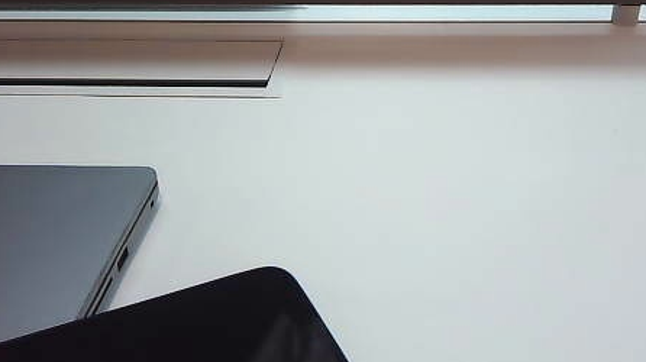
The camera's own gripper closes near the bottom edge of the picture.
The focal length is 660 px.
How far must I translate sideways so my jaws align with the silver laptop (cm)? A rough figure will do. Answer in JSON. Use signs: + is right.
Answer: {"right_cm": -17}
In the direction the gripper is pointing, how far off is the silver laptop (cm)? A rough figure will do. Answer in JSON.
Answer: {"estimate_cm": 17}
